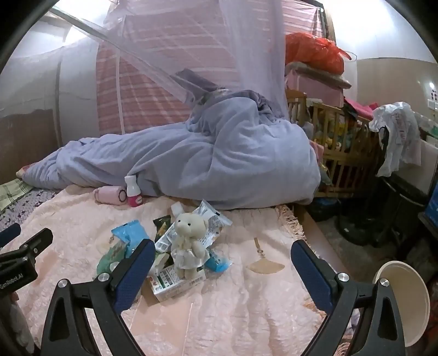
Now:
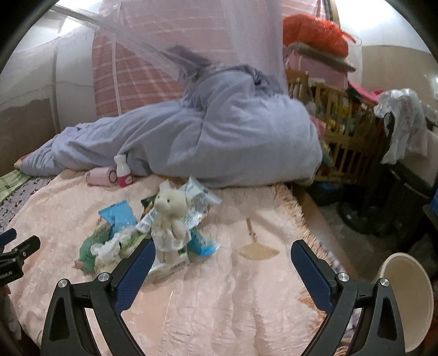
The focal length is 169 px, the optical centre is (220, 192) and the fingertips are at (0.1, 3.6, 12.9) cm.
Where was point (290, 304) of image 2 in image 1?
[296, 309]
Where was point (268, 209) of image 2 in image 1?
[273, 228]
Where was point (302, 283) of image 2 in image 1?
[305, 290]
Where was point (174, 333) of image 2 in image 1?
[198, 339]
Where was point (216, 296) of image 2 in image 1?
[233, 306]
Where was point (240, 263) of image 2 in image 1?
[251, 276]
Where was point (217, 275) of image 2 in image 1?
[232, 287]
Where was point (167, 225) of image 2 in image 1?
[187, 246]
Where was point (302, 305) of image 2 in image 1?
[307, 310]
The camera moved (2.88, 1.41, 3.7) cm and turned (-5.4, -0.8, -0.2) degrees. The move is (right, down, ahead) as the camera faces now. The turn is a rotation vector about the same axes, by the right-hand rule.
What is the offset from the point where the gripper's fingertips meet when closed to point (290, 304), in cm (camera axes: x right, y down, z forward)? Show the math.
Match in image 1: (296, 309)
Lens distortion: too large to triangulate
Estimated depth ≈ 18.2 cm
Right of the camera ≈ 9.6 cm
Down from the camera ≈ 15.4 cm
From the fingertips = (right, down, depth) − fingertips = (9.6, 15.4, 18.2) − (0.1, 3.6, 12.9) = (9.5, 11.8, 5.3) cm
Between the fingers? no
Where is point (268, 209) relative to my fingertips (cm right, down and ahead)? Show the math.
Match in image 1: (273, 228)
Lens distortion: small
With the camera's turn undone = (273, 228) rotated by (5.4, 0.8, 0.2) degrees = (275, 212)
Shift in x = 275 − 268 = 7 px, too small to triangulate
Estimated depth ≈ 34.1 cm
Right of the camera ≈ 9.9 cm
Down from the camera ≈ 3.4 cm
From the fingertips = (right, down, depth) − fingertips = (9.9, 3.4, 34.1) − (0.1, 3.6, 12.9) = (9.8, -0.2, 21.2) cm
Between the fingers? no
